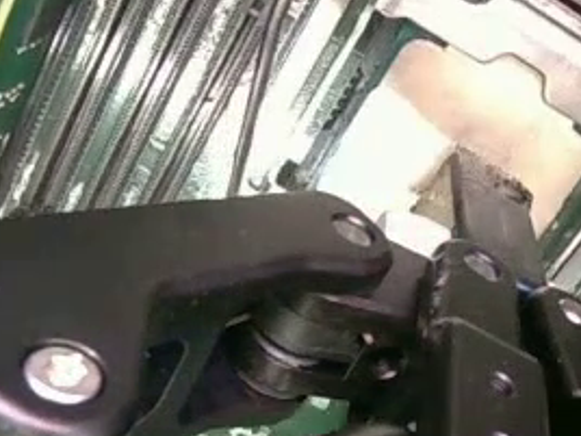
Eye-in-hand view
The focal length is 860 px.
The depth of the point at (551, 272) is 17.6cm.
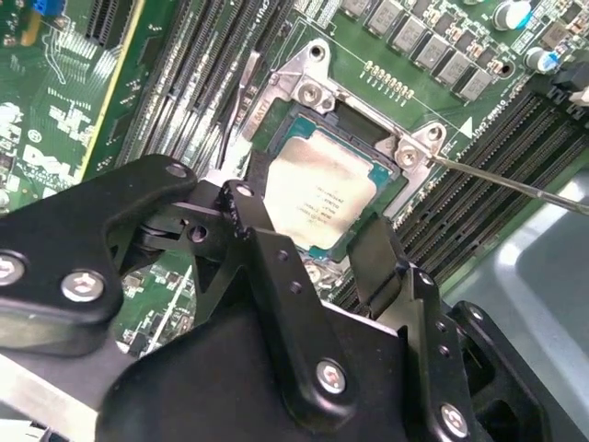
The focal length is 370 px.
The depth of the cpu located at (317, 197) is 15.3cm.
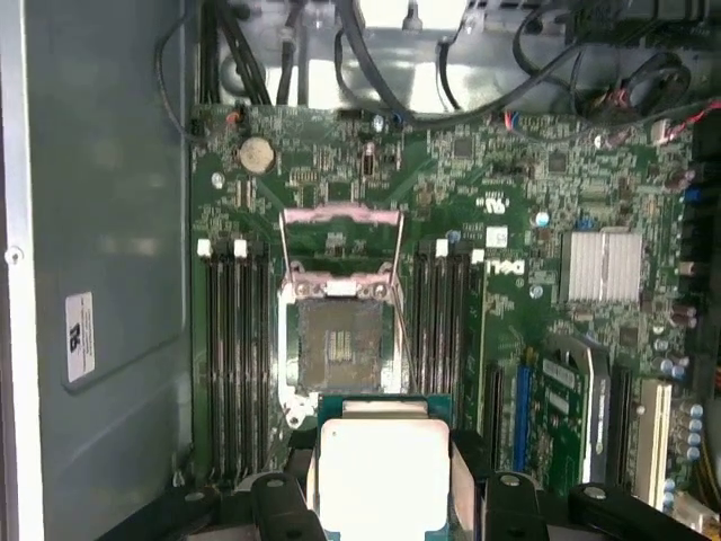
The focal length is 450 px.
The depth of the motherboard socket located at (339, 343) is 27.3cm.
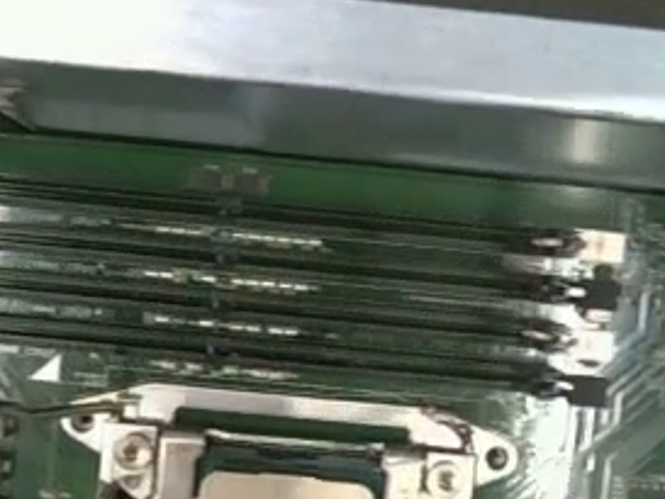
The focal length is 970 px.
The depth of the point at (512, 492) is 22.7cm.
